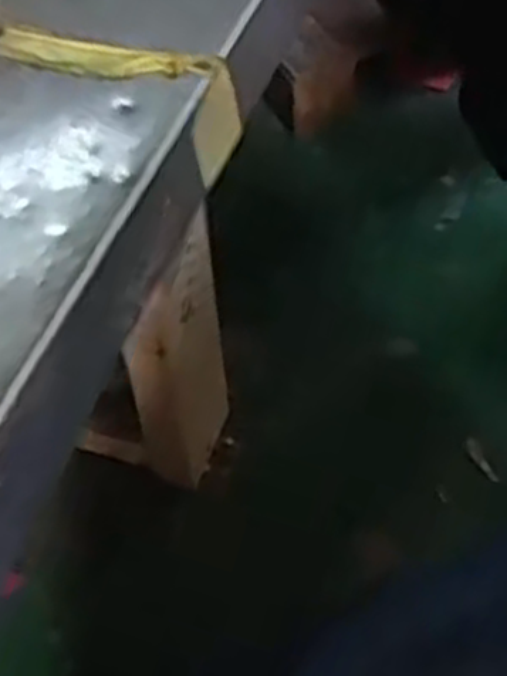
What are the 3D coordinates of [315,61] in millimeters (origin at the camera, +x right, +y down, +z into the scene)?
(80, -354, 1429)

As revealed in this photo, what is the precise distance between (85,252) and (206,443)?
0.715 meters

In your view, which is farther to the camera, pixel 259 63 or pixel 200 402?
pixel 259 63

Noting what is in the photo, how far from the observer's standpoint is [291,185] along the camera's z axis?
1.369 meters

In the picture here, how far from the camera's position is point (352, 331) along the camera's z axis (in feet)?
4.284

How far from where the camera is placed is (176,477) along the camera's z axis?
45.91 inches

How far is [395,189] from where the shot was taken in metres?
1.392

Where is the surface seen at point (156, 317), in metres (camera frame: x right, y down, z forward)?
(-0.078, -0.018, 0.929)

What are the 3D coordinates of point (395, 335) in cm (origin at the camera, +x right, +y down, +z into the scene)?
(16.3, -0.4, 130.6)

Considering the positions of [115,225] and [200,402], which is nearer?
[115,225]

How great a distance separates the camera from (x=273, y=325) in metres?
1.286

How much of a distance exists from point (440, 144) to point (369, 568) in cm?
58.6

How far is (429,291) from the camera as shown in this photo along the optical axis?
133.0 cm

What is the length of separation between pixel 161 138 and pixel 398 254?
2.869 feet

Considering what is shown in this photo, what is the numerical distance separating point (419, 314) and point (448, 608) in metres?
0.798

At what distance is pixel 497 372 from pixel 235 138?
2.605ft

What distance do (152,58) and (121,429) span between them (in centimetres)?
63.0

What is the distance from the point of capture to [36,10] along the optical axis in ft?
1.868

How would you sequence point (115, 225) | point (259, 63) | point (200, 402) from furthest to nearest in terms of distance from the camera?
point (259, 63)
point (200, 402)
point (115, 225)

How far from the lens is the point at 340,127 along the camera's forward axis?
1443mm

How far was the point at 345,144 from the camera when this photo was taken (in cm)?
143.0

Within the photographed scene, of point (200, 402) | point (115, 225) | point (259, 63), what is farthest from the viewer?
point (259, 63)
